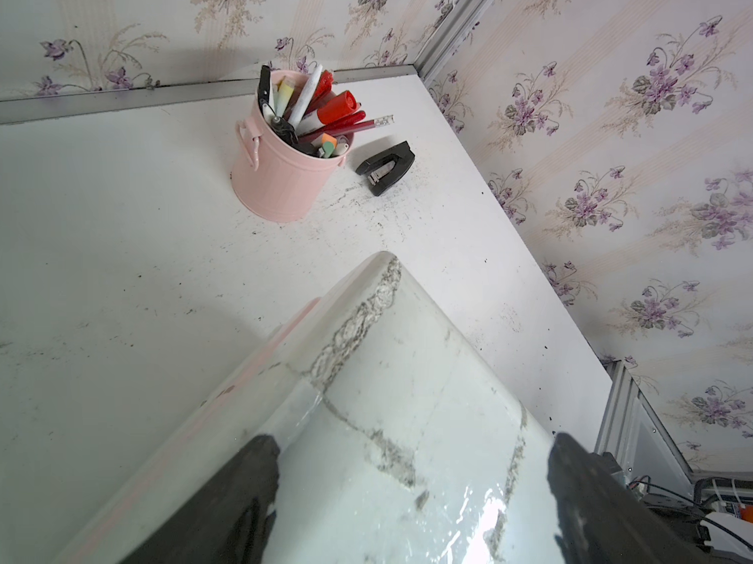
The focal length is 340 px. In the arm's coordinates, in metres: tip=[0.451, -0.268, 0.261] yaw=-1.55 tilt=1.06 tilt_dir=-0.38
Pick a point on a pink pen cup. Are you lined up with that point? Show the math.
Pink pen cup: at (280, 178)
Spot straight below the gripper: (341, 448)
Error right in the picture ≈ -0.021 m
Error up in the picture ≈ 0.210 m
Picture right, in the arm's axes = (cos(yaw), sin(yaw)) = (cos(-1.55), sin(-1.55)) = (0.021, -1.000)
Picture up, in the arm's axes = (-sin(yaw), cos(yaw)) = (1.000, 0.021)
Move = error right × picture right + error up × picture up = -0.021 × (0.021, -1.000) + 0.210 × (1.000, 0.021) = (0.210, 0.025) m
New position = tip + move = (0.451, -0.268) + (0.210, 0.025) = (0.661, -0.243) m
Distance to move = √(0.210² + 0.025²) = 0.211 m
Lined up (within 0.02 m)? 0.211 ≥ 0.02, so no
